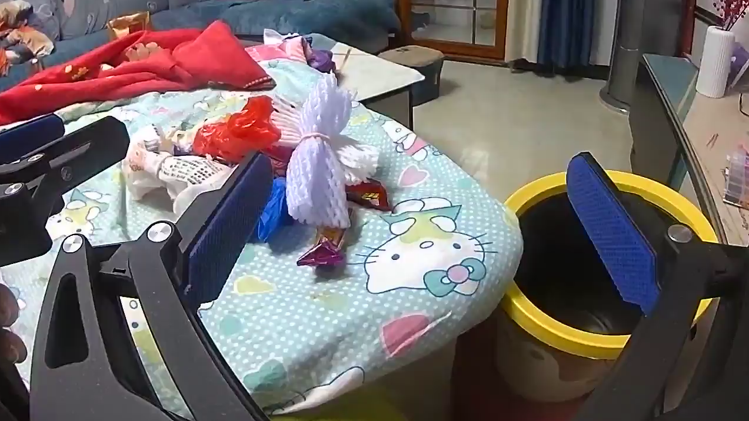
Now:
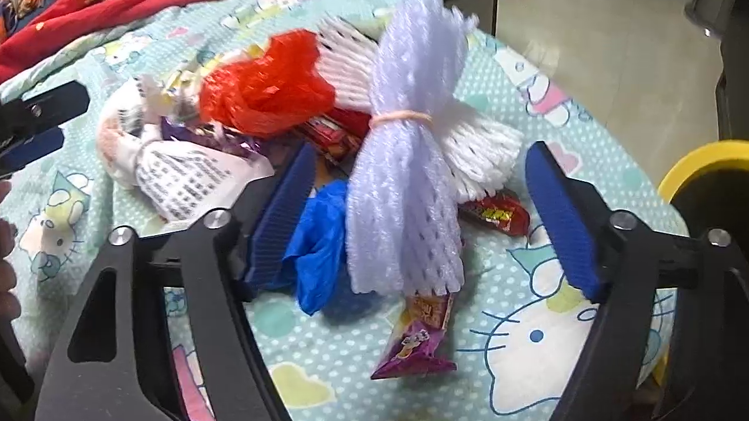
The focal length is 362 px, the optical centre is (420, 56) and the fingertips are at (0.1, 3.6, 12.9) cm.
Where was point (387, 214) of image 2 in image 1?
[305, 177]
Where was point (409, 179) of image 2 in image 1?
[317, 163]
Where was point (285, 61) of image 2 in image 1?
[255, 111]
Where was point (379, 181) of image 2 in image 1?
[301, 166]
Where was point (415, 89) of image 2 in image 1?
[320, 123]
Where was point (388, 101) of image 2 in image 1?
[307, 128]
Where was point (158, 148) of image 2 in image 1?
[175, 158]
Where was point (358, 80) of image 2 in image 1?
[293, 129]
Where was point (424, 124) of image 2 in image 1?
[326, 140]
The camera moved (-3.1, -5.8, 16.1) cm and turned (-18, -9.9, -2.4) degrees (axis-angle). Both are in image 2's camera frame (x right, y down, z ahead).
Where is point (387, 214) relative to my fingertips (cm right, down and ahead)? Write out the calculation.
In image 1: (305, 177)
Lens distortion: small
With the camera's turn undone = (305, 177) rotated by (18, 9.9, 2.4) degrees = (373, 53)
Disparity in y = 53 - 214 = -161 px
Pixels from centre = 53 - 56 = -3 px
Depth = (focal length * move down - pixels from centre * move ahead) / disparity = (362 * (-5.8) - (-3) * 16.1) / (-161) = (-2099.6 - (-48.3)) / (-161) = -2051.3 / (-161) = 12.7 cm
Right of the camera ~ -1.3 cm
Down from the camera ~ 6.0 cm
Offset = (right, down, depth) - fingertips = (-1.3, 6.0, 12.7) - (0.1, 3.6, 12.9) = (-1.4, 2.4, -0.2) cm
Would closing now pinch that exact spot? no
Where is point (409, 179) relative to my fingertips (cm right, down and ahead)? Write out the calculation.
In image 1: (317, 163)
Lens distortion: small
With the camera's turn undone = (317, 163) rotated by (18, 9.9, 2.4) degrees = (383, 42)
Disparity in y = 42 - 179 = -137 px
Pixels from centre = 42 - 56 = -14 px
Depth = (focal length * move down - pixels from centre * move ahead) / disparity = (362 * (-5.8) - (-14) * 16.1) / (-137) = (-2099.6 - (-225.4)) / (-137) = -1874.2 / (-137) = 13.7 cm
Right of the camera ~ -0.4 cm
Down from the camera ~ 4.9 cm
Offset = (right, down, depth) - fingertips = (-0.4, 4.9, 13.7) - (0.1, 3.6, 12.9) = (-0.5, 1.3, 0.8) cm
Would closing now pinch that exact spot? maybe
